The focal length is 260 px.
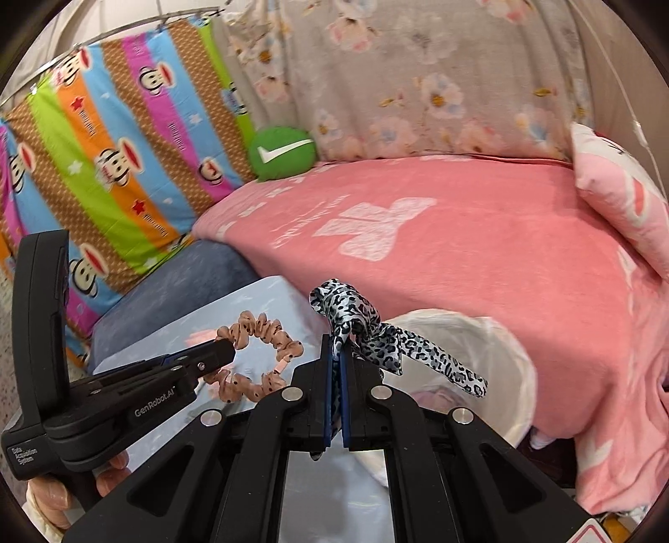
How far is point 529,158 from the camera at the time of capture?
0.603 meters

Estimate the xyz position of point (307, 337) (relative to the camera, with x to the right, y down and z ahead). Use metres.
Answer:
(-0.050, 0.097, 0.435)

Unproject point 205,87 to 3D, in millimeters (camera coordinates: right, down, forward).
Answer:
(-631, -934, 868)

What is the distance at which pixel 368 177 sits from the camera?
847 mm

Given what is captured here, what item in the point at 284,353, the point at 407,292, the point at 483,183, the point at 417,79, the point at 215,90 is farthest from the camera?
the point at 215,90

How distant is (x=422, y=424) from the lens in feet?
0.215

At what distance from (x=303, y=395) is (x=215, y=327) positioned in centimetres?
51.1

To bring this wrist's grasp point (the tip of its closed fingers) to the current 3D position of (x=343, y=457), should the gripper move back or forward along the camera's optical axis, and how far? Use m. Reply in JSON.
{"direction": "forward", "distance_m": 0.122}

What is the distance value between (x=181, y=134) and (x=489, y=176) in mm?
1216

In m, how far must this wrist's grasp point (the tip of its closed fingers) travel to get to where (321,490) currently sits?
0.221

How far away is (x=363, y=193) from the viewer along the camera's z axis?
0.735 meters

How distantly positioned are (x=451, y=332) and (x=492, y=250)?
0.543 ft

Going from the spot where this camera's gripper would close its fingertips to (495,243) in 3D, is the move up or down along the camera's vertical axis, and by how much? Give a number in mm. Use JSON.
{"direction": "up", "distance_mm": 105}

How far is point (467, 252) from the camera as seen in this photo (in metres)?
0.408

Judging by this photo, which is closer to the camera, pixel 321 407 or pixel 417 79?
pixel 321 407

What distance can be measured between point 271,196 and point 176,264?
0.498 meters

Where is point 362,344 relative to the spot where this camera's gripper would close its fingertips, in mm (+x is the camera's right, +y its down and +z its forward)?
(13, -2, 7)

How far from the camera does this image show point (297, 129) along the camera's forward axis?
118.8cm

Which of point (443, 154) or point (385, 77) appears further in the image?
point (443, 154)

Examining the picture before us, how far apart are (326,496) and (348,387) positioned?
0.239 m

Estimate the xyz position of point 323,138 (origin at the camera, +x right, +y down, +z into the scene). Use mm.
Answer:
(-62, -689, 1111)

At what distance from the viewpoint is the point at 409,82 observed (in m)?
0.678

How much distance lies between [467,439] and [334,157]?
51.52 inches

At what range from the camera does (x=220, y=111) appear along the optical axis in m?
0.982

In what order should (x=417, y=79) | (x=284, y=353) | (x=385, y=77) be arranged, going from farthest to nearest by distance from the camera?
1. (x=385, y=77)
2. (x=417, y=79)
3. (x=284, y=353)

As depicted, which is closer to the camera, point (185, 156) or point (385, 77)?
point (385, 77)

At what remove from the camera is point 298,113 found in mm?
1104
